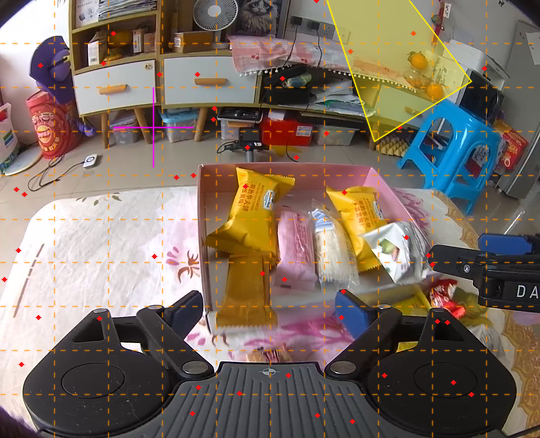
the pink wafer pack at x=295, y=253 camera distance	23.7 cm
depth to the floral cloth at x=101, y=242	25.3 cm
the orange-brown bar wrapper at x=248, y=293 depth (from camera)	17.8 cm
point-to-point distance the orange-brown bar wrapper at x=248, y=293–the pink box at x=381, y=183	26.3 cm
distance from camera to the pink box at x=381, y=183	33.5 cm
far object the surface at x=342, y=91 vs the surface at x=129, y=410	the surface at x=342, y=91
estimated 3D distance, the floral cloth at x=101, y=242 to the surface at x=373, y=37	146.3 cm
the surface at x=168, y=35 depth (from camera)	69.9 cm
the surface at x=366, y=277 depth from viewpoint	25.8 cm
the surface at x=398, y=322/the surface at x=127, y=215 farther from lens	the surface at x=127, y=215
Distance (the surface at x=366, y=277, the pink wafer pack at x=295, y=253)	8.8 cm
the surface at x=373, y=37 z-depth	94.7 cm
